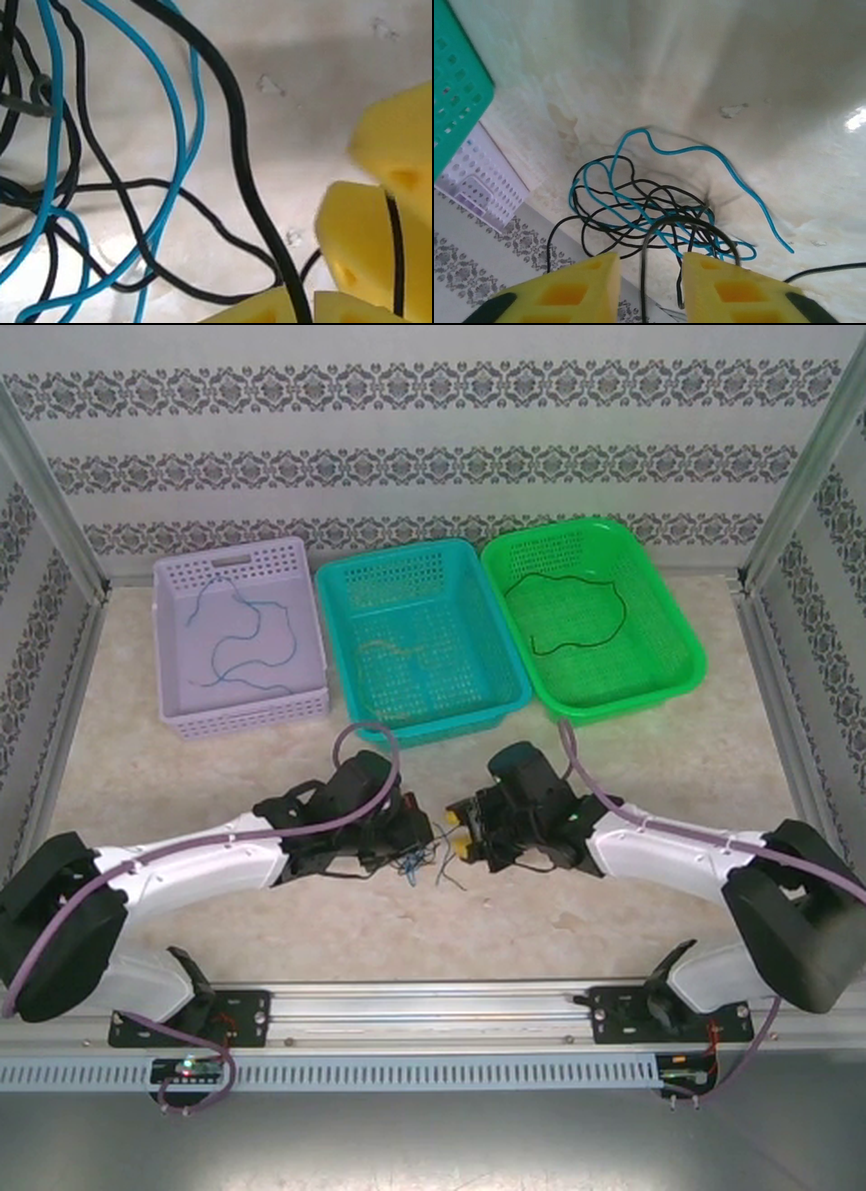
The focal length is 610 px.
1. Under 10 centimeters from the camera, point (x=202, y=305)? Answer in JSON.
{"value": false}
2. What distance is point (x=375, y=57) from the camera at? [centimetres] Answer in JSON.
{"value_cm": 20.3}
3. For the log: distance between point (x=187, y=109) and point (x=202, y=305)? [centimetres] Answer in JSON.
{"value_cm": 6.1}
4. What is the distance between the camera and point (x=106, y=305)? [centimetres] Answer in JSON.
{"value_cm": 17.0}
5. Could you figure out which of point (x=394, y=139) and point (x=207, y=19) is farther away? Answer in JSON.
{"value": "point (x=207, y=19)"}
